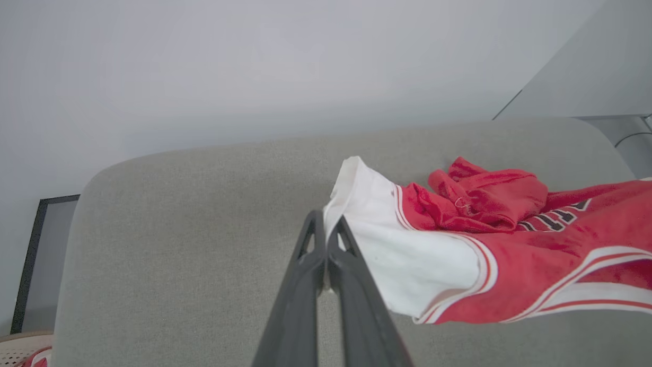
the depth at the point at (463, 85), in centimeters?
About 58.9 cm
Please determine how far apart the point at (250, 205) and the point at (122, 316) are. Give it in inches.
About 8.4 in
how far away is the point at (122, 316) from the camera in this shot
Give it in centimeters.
About 32.2 cm
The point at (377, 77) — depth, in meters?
About 0.530 m
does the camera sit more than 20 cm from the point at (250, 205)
Yes
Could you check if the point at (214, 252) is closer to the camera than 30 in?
Yes
